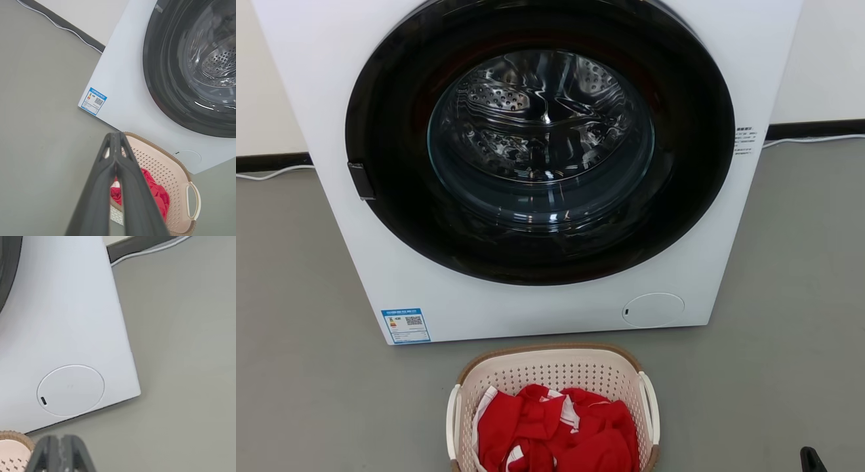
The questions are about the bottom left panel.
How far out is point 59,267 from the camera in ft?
1.505

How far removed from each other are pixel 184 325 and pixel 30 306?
34.3 cm

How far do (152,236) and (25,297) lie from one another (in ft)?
1.937

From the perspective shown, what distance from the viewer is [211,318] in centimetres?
72.6

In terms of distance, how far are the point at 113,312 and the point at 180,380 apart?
0.182 metres

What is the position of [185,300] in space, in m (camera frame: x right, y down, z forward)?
(0.125, -0.099, 0.797)

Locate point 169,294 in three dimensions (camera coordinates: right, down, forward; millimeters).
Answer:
(99, -116, 833)

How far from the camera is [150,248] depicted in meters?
0.999

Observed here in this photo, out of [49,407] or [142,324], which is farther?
[142,324]

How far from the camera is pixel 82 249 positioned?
1.490ft

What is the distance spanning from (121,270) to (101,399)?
45.2 cm

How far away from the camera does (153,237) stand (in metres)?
0.991

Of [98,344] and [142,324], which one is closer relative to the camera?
[98,344]

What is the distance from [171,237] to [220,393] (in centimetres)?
53.2

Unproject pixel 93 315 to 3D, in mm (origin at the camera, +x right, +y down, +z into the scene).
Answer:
(-33, -48, 509)

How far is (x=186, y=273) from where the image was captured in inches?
34.45

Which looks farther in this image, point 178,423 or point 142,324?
point 142,324

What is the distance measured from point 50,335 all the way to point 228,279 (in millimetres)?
437

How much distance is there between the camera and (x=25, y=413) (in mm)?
587

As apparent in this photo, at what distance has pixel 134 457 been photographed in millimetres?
534

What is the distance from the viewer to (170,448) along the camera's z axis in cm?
53.1
